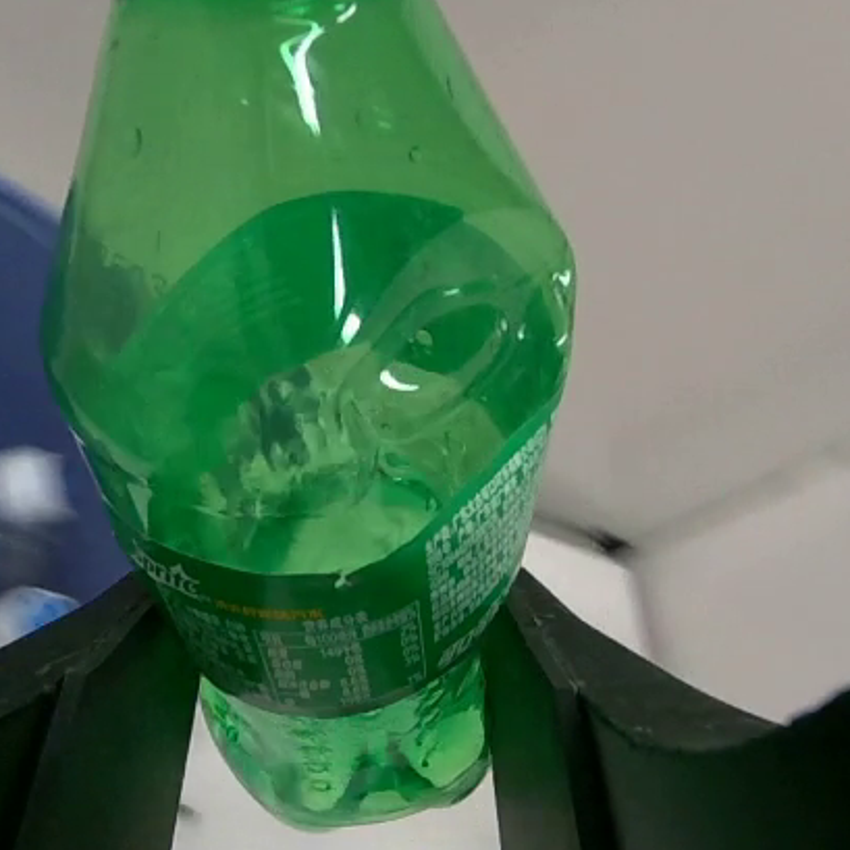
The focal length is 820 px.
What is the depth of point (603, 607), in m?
0.925
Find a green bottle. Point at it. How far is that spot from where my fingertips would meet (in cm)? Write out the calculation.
Where the fingertips would meet: pixel (342, 570), depth ≈ 14.9 cm
Green bottle: pixel (314, 389), depth ≈ 8.6 cm
Ahead = object depth - fingertip depth = 8.6 - 14.9 = -6.3 cm
Right of the fingertips ≈ 0.0 cm
Down from the fingertips ≈ -2.6 cm
Distance = √(ahead² + right² + down²) = √((-6.3)² + 0.0² + (-2.6)²) = 6.8 cm
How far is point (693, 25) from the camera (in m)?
0.461
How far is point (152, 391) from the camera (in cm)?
8.3
